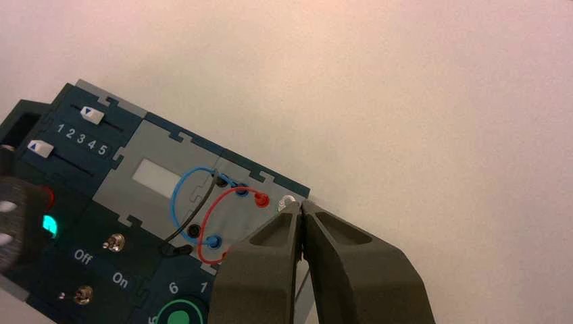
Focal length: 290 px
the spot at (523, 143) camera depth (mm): 288
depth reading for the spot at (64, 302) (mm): 273
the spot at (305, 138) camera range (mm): 303
